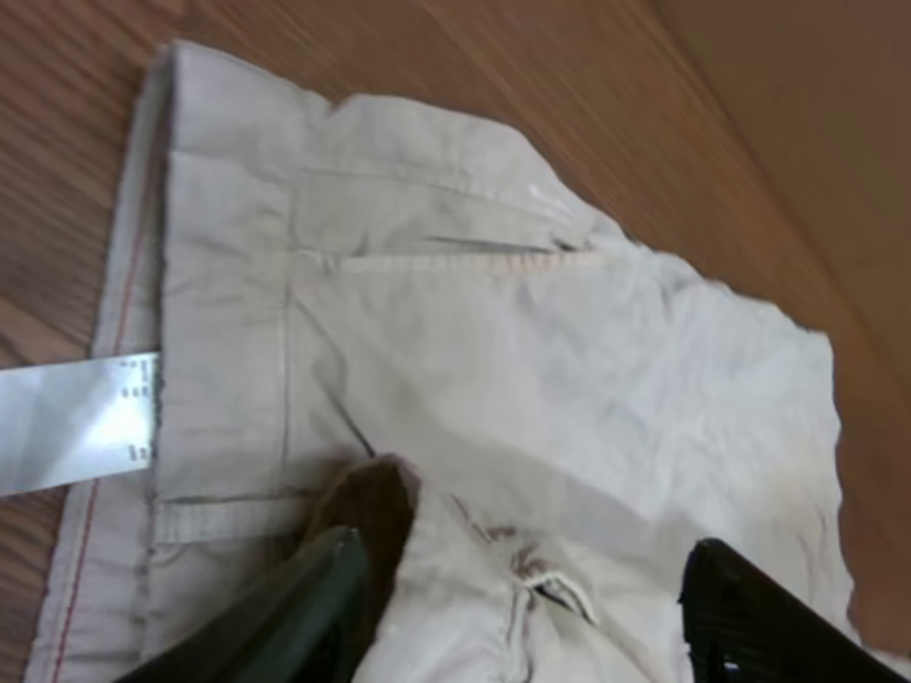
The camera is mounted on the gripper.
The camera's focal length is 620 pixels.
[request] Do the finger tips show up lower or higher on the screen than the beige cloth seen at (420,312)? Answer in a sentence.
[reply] In the photo, the finger tips appear lower than the beige cloth seen at (420,312).
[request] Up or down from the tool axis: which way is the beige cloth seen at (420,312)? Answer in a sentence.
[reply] In the gripper frame, pointing straight at the beige cloth seen at (420,312) requires the gripper to move down.
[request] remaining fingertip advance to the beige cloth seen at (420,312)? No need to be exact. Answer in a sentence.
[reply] Depth-wise, along the approach, the beige cloth lies in front of the fingers by 17cm.
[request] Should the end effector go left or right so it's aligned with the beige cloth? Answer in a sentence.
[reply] Measured against the claw, the beige cloth lies left.
